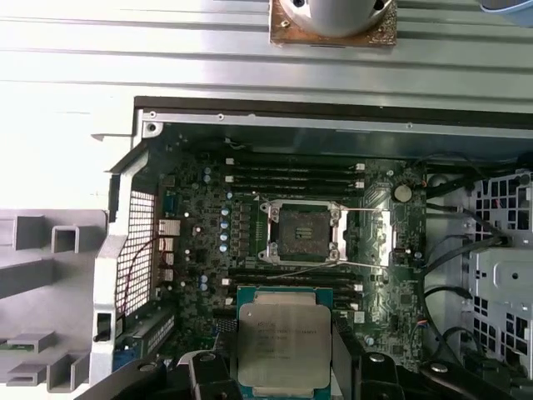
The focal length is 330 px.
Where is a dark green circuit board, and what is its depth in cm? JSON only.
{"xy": [256, 214], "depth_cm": 38.4}
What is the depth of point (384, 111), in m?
0.24
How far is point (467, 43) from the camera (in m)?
0.42
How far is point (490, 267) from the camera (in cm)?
33.8
